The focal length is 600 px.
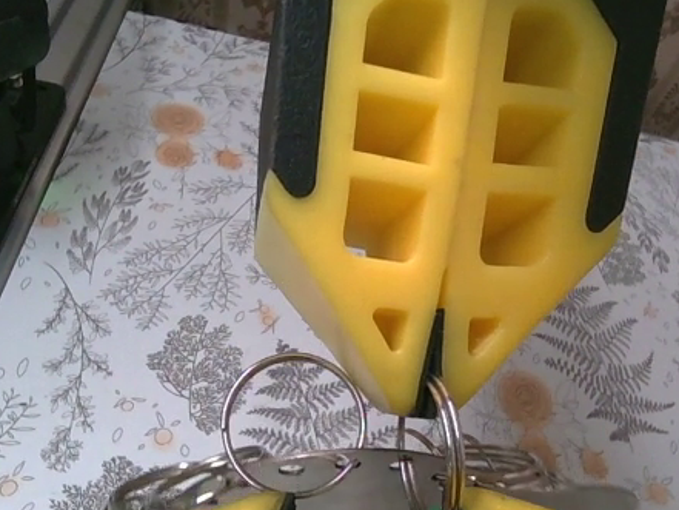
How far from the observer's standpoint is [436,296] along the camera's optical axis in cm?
8.2

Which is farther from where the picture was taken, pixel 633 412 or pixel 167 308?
pixel 633 412

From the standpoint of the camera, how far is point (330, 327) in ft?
0.284

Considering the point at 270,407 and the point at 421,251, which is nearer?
the point at 421,251

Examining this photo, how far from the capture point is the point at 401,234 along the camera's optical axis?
0.087 metres

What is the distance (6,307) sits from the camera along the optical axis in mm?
338

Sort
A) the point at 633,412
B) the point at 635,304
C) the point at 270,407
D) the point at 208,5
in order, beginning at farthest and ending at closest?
1. the point at 208,5
2. the point at 635,304
3. the point at 633,412
4. the point at 270,407

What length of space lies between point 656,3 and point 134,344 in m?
0.316

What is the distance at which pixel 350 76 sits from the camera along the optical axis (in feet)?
0.254

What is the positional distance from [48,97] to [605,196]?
0.452 meters

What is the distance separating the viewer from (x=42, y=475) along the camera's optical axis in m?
0.284

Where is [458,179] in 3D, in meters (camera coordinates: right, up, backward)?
(0.016, 0.010, -0.081)

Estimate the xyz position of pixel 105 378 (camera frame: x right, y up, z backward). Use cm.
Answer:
(-12.6, -6.6, -32.4)

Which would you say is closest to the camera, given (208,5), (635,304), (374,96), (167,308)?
(374,96)

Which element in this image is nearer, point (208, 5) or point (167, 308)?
point (167, 308)

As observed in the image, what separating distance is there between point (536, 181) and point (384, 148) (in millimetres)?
22

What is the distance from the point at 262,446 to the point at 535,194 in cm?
26.7

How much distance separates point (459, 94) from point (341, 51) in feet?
0.054

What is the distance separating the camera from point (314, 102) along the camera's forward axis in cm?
7.7

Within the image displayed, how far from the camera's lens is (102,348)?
0.335m

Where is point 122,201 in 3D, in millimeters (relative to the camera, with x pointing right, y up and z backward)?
(-145, 36, -410)

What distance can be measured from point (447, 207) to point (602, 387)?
0.377 m

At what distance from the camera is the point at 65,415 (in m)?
0.306
